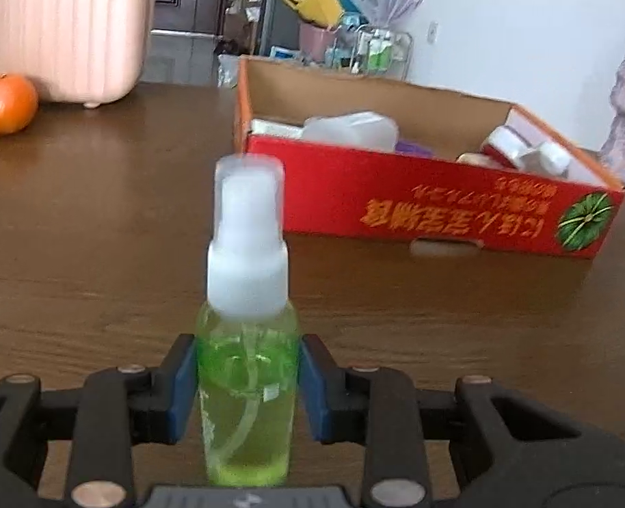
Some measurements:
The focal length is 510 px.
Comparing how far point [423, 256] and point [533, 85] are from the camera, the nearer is point [423, 256].
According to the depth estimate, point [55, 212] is 32.0 centimeters from the camera.
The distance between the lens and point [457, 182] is 34.8 centimeters.
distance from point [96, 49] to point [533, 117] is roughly 47.1 centimeters
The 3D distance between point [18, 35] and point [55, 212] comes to 23.9 centimeters.
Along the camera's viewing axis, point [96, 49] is 44.3 centimeters out.
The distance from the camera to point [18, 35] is 41.2 centimeters.
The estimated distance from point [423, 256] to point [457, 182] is 5.9 centimeters.
